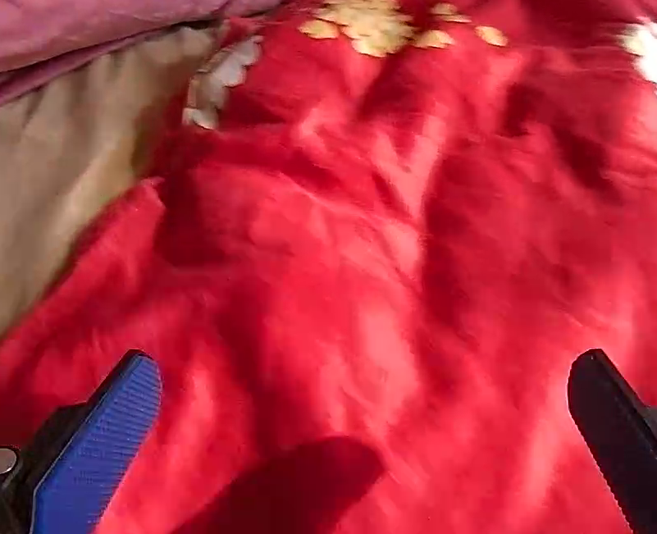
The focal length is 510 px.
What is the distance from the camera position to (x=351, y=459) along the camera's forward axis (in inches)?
5.43

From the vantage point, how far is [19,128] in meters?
0.248

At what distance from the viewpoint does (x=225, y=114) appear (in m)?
0.224

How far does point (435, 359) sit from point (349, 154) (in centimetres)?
9.5

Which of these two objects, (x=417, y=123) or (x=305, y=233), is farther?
(x=417, y=123)

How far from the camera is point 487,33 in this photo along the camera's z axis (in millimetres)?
267

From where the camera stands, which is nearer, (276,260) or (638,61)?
(276,260)

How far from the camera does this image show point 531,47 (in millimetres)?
261

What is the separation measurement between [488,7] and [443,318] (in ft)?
0.768

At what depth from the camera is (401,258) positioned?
0.630 ft

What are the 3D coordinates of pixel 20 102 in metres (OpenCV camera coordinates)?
(-0.195, -0.097, 0.262)

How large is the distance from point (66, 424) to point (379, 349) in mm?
101

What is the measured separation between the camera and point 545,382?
0.504 feet

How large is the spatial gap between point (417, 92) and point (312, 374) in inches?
5.88

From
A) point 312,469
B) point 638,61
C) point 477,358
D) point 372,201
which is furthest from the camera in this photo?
point 638,61

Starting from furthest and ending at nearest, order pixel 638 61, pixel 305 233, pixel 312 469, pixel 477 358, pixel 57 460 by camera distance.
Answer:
1. pixel 638 61
2. pixel 305 233
3. pixel 477 358
4. pixel 312 469
5. pixel 57 460

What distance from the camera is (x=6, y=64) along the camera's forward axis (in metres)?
0.218

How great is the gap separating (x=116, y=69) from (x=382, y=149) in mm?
181

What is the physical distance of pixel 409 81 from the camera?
0.769 feet

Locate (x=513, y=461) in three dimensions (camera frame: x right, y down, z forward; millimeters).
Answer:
(55, 60, 139)

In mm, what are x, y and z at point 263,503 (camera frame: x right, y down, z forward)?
(-19, 68, 133)

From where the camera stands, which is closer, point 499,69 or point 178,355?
point 178,355

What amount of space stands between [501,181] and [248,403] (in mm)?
141
